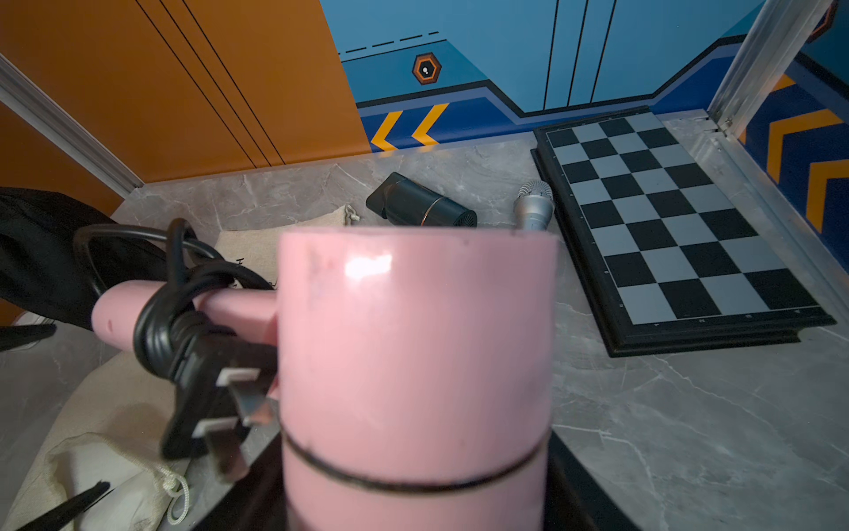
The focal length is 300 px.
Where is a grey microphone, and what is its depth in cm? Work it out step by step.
Location: (535, 202)
Opposite edges: (514, 205), (553, 205)
Span in pixels = 553 - 514 = 39 px
Physical span ≈ 4.6 cm
Distance = focal length · physical span / span in pixels = 300 · 4.6 / 39 = 35.4 cm
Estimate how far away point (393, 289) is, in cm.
4.7
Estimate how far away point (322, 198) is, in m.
0.524
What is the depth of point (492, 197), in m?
0.443
